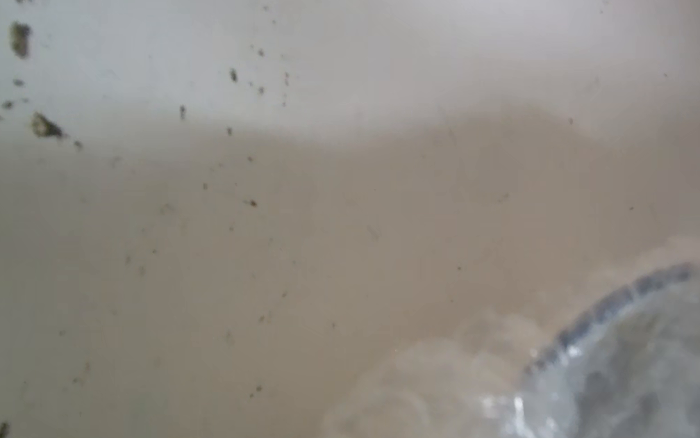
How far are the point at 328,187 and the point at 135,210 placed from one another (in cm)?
3.6

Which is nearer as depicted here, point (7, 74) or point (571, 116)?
point (7, 74)

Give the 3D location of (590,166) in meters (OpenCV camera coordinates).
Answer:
(0.069, -0.014, 0.128)

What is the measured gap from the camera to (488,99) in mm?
117

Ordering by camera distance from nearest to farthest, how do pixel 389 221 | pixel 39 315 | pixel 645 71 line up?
pixel 39 315 → pixel 389 221 → pixel 645 71

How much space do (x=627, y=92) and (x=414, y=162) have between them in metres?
0.076

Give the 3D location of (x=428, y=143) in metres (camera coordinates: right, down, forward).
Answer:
(0.019, -0.016, 0.111)

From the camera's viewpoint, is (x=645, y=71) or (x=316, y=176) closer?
(x=316, y=176)

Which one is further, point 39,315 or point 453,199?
point 453,199

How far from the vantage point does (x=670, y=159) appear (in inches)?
5.54

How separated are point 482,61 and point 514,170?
2.7 centimetres

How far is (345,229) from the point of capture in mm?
104

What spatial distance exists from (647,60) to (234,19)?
0.120 meters

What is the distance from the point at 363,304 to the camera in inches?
4.10

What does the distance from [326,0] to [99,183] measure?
5.6 cm

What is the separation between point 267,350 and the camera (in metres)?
0.097

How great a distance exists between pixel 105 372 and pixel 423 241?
68 millimetres

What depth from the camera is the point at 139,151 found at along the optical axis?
92 mm

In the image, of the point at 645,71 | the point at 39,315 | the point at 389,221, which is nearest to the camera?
the point at 39,315

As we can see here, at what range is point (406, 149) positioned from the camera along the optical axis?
4.29 inches

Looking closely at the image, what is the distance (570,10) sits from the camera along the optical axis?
0.418ft

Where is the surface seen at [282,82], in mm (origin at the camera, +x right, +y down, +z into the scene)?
(-13, -25, 101)

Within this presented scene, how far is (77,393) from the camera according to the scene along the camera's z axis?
0.087 meters
